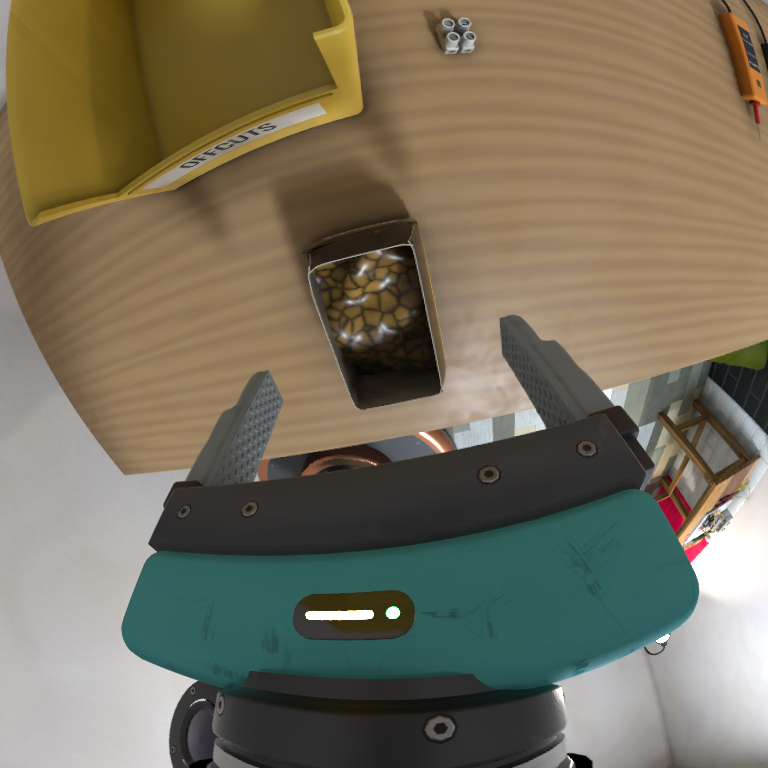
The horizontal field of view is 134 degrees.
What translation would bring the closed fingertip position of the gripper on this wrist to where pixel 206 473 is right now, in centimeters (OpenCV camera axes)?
(-6.0, 4.1, -5.5)

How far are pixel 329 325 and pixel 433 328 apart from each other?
2.65 inches

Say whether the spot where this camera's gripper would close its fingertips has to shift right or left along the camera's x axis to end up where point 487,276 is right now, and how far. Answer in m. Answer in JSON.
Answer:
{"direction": "right", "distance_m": 0.072}

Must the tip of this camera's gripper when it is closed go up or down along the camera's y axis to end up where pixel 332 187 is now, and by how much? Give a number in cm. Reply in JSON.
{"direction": "up", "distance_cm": 11.4}

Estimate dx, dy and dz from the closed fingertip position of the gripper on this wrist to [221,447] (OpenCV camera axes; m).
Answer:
(-0.059, 0.034, -0.044)

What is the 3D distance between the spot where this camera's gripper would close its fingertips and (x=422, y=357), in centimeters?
8.5

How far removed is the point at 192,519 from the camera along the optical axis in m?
0.064

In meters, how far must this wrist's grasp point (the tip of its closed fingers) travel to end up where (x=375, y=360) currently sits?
0.095

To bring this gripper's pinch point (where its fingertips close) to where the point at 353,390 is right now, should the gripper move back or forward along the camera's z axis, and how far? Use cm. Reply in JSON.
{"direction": "forward", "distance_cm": 7.8}

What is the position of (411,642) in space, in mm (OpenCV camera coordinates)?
(4, 35, 35)

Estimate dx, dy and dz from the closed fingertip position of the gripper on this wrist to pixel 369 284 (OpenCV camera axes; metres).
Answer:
(-0.009, -0.051, 0.045)

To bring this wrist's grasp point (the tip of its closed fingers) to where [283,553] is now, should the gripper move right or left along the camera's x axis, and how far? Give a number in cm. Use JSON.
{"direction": "left", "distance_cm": 1.9}

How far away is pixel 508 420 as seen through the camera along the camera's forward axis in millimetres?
1322

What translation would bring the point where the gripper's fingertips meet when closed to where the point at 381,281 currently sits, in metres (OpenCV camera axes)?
(-0.002, -0.054, 0.047)

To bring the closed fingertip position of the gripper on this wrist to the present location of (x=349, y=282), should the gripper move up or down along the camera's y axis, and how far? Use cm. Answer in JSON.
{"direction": "up", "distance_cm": 5.0}

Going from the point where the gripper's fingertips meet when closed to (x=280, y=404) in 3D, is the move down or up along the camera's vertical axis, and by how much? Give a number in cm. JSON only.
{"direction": "down", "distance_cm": 2.1}

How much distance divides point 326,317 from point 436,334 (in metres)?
0.070

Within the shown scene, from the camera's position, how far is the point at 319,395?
26.9 cm

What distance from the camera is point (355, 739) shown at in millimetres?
20

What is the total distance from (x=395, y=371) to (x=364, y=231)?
111 mm
